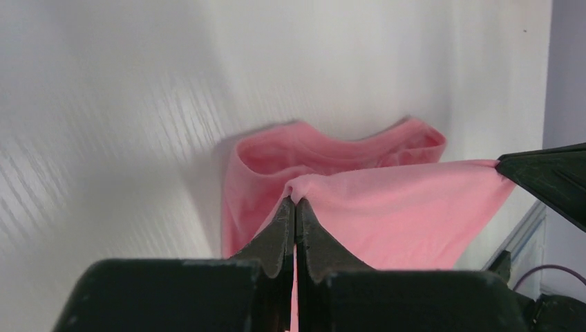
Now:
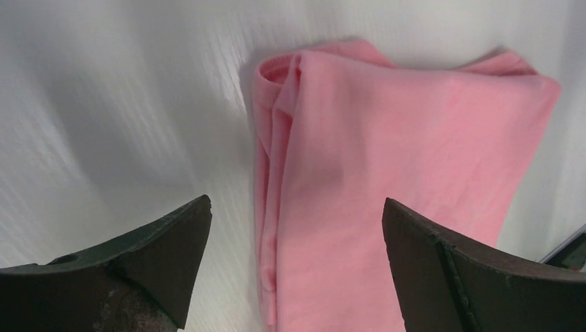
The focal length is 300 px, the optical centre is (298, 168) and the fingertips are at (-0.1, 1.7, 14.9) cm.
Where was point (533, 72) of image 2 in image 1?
[433, 131]
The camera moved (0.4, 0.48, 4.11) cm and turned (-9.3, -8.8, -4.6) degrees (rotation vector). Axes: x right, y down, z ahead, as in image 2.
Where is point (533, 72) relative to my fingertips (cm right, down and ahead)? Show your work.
In image 1: (433, 131)
Lens distortion: small, but the parallax is too slight for a reliable depth
Estimated depth ≈ 24.7 cm
Right of the camera ≈ 19.7 cm
Down from the camera ≈ -8.0 cm
From the fingertips = (right, down, depth) − fingertips = (19.7, -8.0, 24.7) − (-0.1, 1.7, 14.9) = (19.8, -9.7, 9.8) cm
Between the fingers? no
